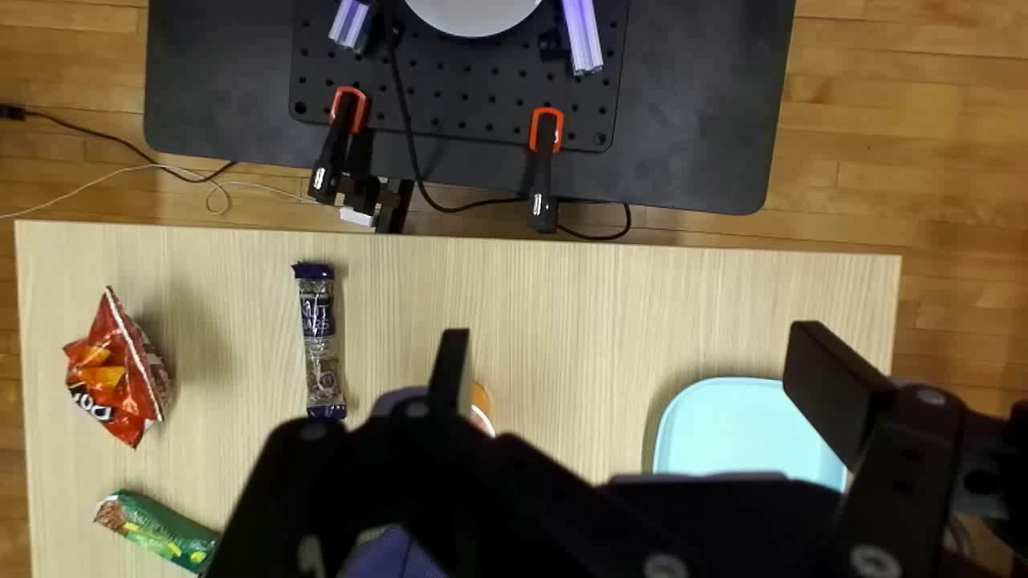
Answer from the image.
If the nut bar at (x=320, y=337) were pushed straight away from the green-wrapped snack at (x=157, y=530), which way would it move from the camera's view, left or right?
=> right
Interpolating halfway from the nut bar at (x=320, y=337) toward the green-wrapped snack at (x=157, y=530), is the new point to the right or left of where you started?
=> left
